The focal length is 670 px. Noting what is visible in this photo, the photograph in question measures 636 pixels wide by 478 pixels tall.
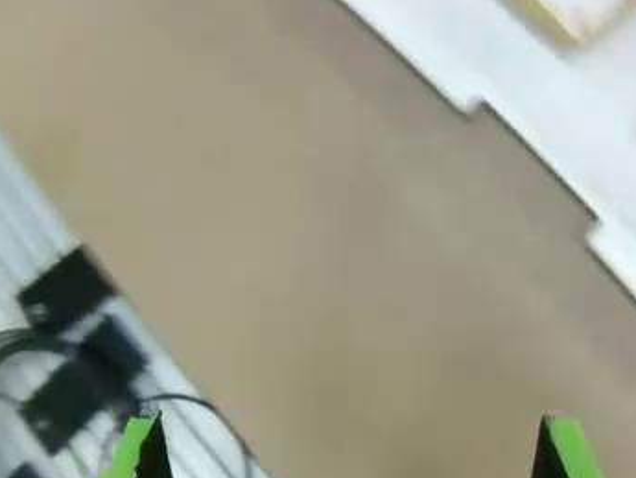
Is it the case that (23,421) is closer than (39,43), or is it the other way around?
(39,43)

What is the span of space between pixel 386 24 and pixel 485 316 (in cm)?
18.3

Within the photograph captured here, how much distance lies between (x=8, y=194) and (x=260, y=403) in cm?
39.1

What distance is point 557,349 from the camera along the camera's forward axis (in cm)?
37.6

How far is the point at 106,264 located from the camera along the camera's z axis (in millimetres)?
446

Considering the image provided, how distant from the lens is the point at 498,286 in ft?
1.268

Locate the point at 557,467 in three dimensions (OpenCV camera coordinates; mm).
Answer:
(44, 42, 113)

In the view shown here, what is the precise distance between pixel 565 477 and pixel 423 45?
31.3 cm

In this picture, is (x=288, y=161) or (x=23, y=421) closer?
(x=288, y=161)

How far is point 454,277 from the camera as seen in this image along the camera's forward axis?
39.3 cm

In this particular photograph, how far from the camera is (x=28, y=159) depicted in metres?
0.466

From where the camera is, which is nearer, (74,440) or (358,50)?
(358,50)

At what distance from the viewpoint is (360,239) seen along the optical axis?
1.336 ft

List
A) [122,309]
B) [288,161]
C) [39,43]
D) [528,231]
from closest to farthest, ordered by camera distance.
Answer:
[528,231] < [288,161] < [39,43] < [122,309]

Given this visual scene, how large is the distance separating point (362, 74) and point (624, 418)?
26.6 centimetres

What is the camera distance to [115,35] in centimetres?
45.3

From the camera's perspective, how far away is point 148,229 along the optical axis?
1.444 ft

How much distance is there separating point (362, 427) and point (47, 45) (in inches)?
14.10

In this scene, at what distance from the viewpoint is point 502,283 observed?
0.386 m

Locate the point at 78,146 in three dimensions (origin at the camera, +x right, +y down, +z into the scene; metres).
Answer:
(-0.172, -0.066, 0.456)

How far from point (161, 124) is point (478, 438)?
289mm

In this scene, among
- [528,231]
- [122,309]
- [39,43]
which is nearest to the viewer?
[528,231]

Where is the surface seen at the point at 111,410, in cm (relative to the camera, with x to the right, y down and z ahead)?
(-19.1, 15.8, 58.6)
